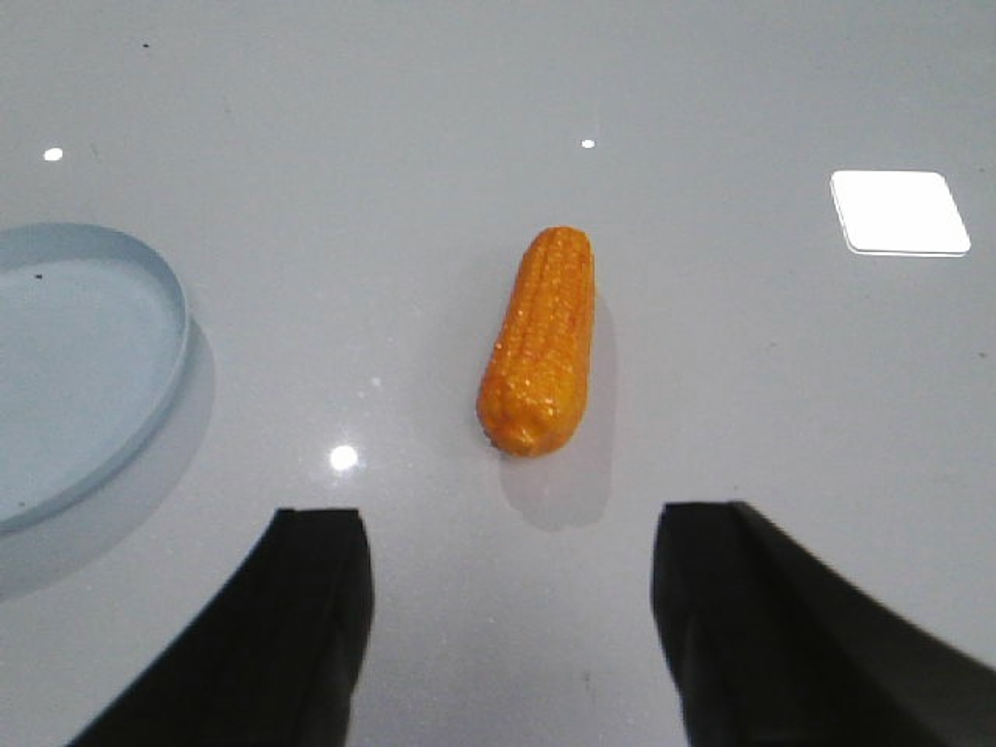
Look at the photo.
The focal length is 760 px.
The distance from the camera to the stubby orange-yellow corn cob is 32 centimeters.
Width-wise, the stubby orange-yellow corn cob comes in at 4 centimeters.
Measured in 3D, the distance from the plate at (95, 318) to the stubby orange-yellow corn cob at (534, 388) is 24 centimeters.
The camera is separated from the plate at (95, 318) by 41 centimeters.
